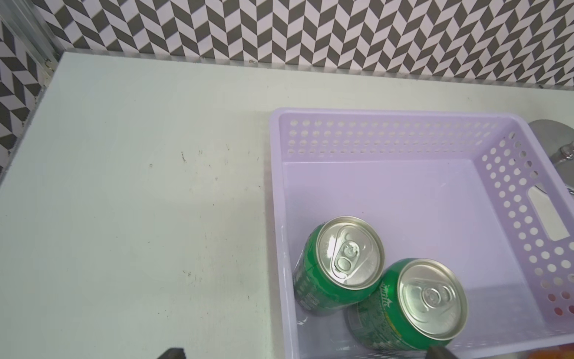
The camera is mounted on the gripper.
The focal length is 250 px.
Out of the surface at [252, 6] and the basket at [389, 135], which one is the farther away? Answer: The surface at [252, 6], by depth.
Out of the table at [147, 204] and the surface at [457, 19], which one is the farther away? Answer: The surface at [457, 19], by depth.
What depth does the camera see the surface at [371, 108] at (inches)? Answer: I'd estimate 17.7 inches.
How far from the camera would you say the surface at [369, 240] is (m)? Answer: It's roughly 0.191 meters from the lens.
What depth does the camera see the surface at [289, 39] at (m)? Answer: Estimated at 0.455 meters.
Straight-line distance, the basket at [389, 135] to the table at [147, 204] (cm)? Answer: That's roughly 32.3 centimeters.
